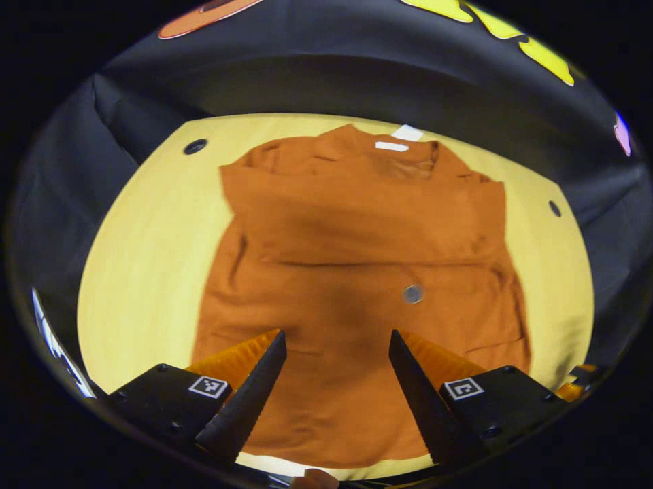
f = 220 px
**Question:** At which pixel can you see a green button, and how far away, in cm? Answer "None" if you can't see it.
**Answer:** None

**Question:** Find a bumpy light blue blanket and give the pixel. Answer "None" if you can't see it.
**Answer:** None

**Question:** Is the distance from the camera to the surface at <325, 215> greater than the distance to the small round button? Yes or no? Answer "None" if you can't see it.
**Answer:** yes

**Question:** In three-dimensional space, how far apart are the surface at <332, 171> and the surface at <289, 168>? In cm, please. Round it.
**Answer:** approximately 7 centimeters

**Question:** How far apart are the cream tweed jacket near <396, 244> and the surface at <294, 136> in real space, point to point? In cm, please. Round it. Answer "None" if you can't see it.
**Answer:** None

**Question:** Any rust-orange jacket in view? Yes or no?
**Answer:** yes

